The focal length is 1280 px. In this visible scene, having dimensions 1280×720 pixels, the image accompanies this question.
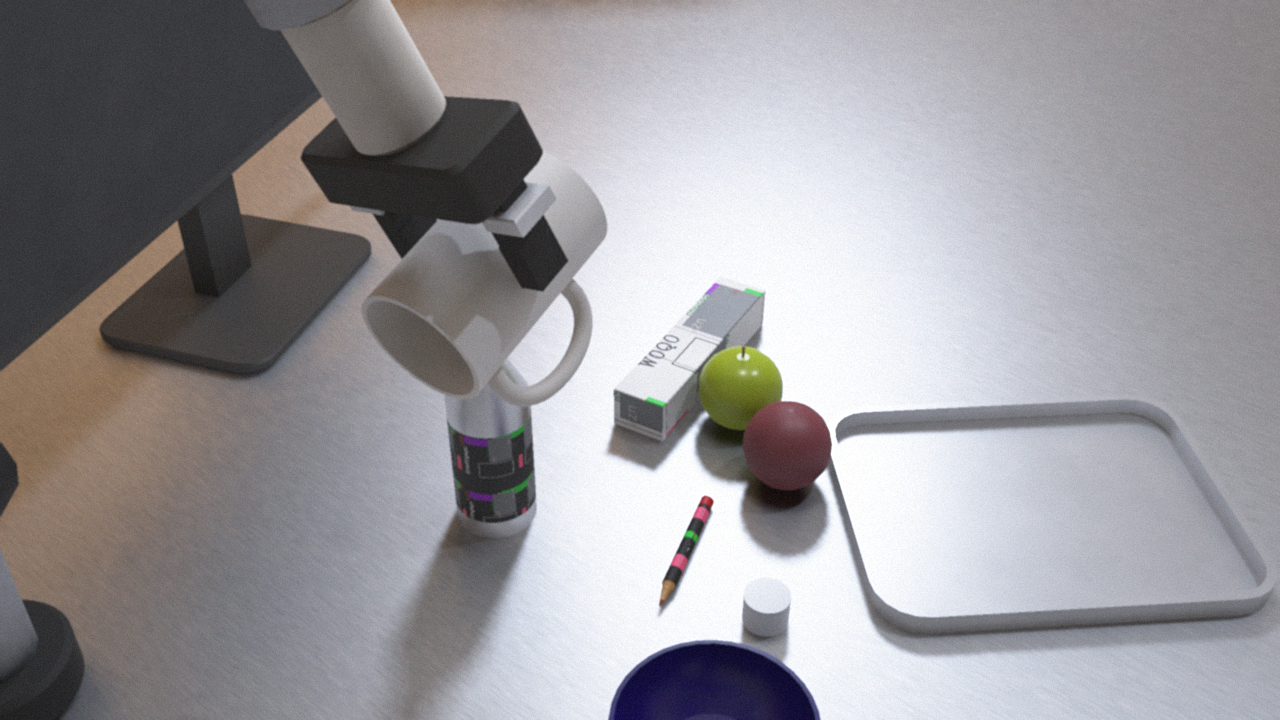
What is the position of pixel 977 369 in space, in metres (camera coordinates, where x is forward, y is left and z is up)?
(1.084, -0.287, -0.008)

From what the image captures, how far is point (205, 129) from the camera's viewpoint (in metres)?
1.062

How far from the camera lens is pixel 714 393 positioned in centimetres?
98.7

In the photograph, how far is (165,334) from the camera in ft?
3.611

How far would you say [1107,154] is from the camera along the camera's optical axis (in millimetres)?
1392

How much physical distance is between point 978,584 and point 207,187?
0.701m

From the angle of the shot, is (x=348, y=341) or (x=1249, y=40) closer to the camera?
(x=348, y=341)

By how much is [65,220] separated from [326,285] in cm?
27.6

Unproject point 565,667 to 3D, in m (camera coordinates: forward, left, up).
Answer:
(0.828, 0.048, -0.200)

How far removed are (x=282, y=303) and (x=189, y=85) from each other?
0.208 m

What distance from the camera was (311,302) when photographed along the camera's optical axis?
1140 millimetres

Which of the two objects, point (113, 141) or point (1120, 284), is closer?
point (113, 141)

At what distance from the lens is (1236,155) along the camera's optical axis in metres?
1.392

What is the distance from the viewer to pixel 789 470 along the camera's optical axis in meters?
0.925

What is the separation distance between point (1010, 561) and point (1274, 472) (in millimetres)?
247

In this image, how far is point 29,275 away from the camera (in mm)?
895

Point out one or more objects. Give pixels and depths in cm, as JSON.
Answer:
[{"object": "bottle", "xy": [492, 461], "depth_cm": 87.7}, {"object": "box", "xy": [686, 357], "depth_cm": 103.5}]

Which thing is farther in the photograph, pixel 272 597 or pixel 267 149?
pixel 267 149
